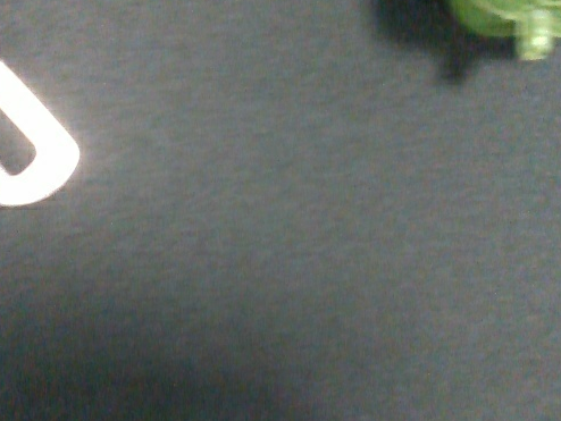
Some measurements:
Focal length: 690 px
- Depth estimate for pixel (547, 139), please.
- About 8 in from the camera.
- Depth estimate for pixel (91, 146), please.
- About 8 in from the camera.
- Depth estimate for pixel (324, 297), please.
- About 8 in from the camera.
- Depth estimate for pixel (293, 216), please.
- About 8 in from the camera.
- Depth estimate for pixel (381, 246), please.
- About 8 in from the camera.
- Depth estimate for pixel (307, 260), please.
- About 8 in from the camera.
